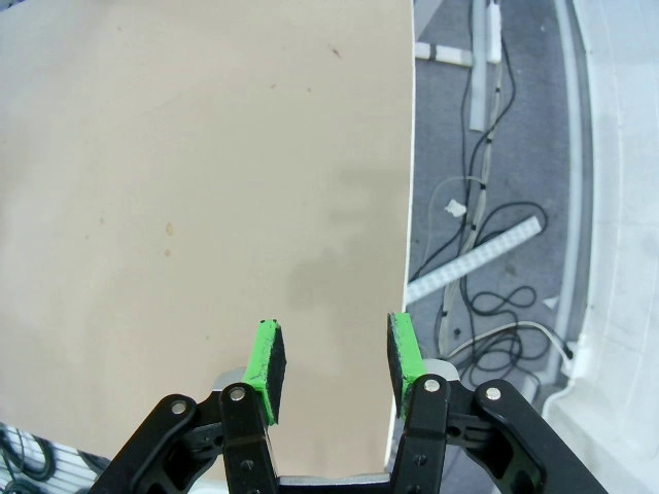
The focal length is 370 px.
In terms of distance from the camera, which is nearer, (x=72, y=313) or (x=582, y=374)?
(x=72, y=313)

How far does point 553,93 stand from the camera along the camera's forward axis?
3.924 feet

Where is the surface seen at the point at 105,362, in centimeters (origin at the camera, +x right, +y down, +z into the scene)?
(-24.3, 11.7, 34.1)

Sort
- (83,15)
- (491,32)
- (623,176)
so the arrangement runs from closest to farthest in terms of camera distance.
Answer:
(83,15)
(623,176)
(491,32)

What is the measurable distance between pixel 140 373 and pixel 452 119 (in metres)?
1.23

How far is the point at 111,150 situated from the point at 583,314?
1599 mm

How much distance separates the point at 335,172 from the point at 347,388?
0.21m

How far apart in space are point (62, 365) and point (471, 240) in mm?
1243

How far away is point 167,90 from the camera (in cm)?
31.0

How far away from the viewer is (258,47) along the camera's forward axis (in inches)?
12.14

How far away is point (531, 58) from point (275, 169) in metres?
1.40

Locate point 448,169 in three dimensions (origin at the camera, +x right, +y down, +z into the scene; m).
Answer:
(0.412, -0.297, 1.234)

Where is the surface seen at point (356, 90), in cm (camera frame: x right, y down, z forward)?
(2.4, -14.9, 31.6)

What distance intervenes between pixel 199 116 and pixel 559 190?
4.530 feet

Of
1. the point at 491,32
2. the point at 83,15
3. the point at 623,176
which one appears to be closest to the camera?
the point at 83,15

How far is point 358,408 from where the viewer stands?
1.158 ft

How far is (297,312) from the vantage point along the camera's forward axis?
1.111 ft

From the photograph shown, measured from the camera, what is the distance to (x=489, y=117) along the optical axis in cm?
121.2

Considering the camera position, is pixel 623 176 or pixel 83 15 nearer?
pixel 83 15

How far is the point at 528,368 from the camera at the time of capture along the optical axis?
1.33 metres

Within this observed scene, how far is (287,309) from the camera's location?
33.8 cm

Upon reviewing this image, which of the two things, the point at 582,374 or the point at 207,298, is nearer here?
the point at 207,298

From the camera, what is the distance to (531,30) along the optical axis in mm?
1165
